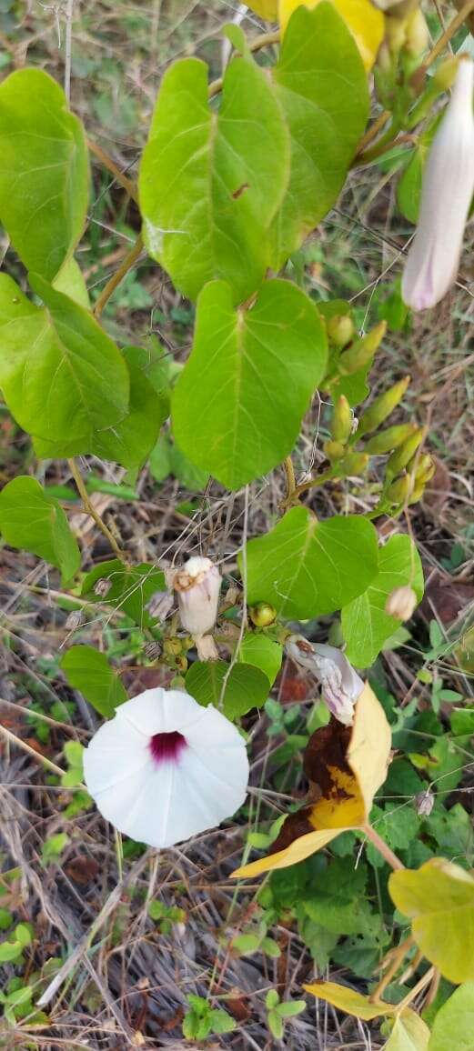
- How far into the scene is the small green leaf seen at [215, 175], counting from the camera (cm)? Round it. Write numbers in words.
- Thirty-nine centimetres.
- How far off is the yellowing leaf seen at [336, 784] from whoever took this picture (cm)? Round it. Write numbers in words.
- Forty-seven centimetres.
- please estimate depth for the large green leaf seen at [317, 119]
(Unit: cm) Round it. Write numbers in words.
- Forty centimetres.
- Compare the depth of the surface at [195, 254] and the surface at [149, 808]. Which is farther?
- The surface at [149, 808].
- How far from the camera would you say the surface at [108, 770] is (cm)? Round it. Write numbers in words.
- Forty-seven centimetres.
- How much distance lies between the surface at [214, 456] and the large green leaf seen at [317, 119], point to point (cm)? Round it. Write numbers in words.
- Twelve centimetres.
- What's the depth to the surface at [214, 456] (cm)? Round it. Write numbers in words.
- Forty-two centimetres.
